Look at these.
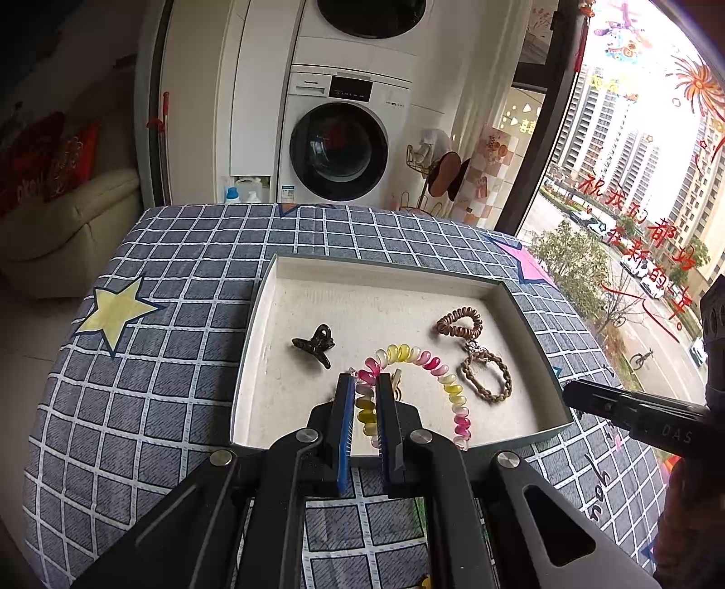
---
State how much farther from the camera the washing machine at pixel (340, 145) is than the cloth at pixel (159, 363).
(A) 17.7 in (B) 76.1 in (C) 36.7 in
(C) 36.7 in
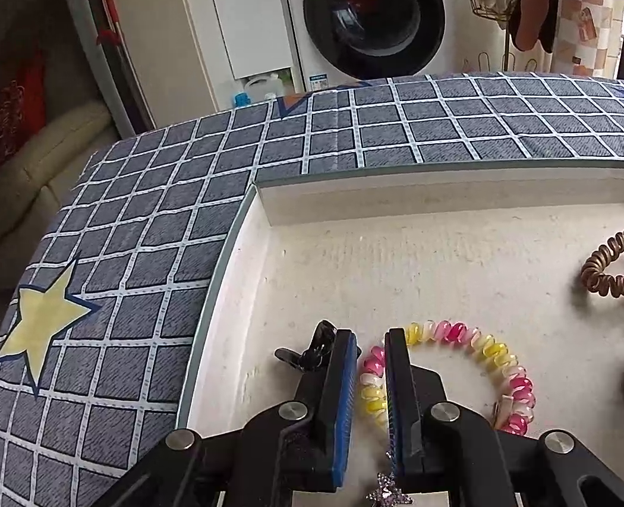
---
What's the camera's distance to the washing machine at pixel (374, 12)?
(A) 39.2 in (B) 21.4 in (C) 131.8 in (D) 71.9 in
(A) 39.2 in
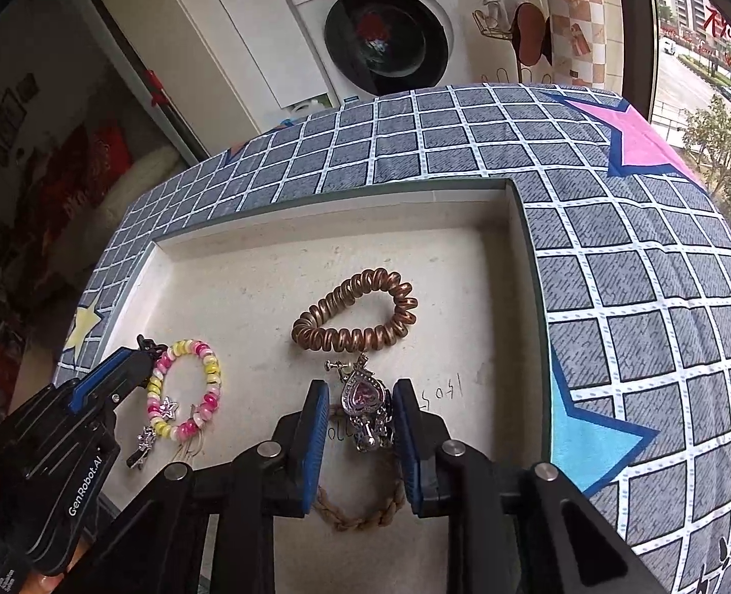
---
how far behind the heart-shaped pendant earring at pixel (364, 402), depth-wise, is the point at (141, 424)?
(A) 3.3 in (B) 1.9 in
(B) 1.9 in
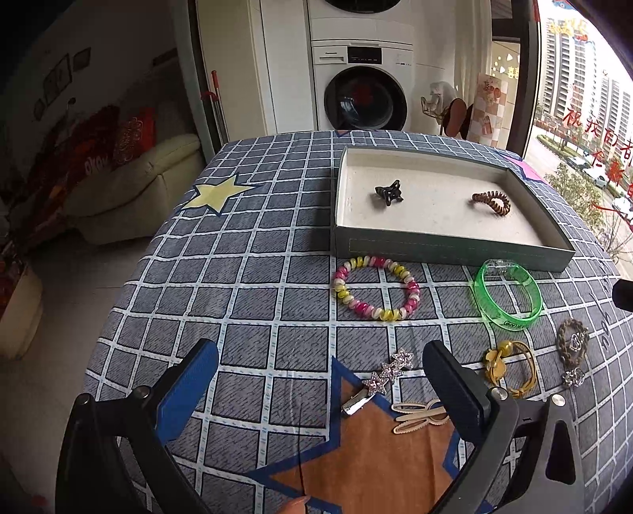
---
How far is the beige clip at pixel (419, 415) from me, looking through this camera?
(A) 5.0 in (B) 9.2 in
(A) 5.0 in
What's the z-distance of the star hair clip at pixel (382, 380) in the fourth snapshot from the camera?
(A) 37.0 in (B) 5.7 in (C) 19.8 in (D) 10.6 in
(B) 5.7 in
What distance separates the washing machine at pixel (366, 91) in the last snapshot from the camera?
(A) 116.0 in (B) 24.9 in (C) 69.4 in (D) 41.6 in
(D) 41.6 in
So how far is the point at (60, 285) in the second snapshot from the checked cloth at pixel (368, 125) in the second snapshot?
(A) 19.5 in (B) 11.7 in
(B) 11.7 in
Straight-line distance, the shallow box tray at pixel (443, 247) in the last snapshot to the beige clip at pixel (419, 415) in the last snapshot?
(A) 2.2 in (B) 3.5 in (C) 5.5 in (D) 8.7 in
(C) 5.5 in
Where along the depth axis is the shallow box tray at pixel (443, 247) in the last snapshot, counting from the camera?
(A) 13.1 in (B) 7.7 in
(B) 7.7 in
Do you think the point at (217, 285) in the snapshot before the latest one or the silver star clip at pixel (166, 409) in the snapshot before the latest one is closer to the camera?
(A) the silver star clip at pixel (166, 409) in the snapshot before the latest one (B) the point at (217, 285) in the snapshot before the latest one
(A) the silver star clip at pixel (166, 409) in the snapshot before the latest one
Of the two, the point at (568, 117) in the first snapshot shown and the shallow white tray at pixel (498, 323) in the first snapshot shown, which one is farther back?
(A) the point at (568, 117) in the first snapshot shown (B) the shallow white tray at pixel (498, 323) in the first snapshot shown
(A) the point at (568, 117) in the first snapshot shown
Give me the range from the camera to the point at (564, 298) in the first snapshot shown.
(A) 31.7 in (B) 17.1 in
(B) 17.1 in
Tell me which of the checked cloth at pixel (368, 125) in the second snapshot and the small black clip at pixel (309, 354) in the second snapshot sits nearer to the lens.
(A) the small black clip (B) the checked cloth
(A) the small black clip
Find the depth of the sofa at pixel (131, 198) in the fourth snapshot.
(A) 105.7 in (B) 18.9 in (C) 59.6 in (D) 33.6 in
(D) 33.6 in
